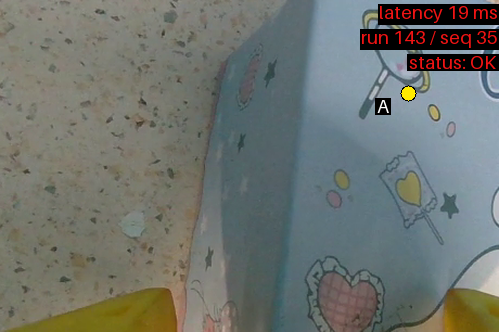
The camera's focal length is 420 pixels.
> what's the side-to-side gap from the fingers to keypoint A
Right: 0.024 meters
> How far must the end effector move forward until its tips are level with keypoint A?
0.029 meters
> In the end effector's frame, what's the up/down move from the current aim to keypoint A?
Up: 0.041 meters
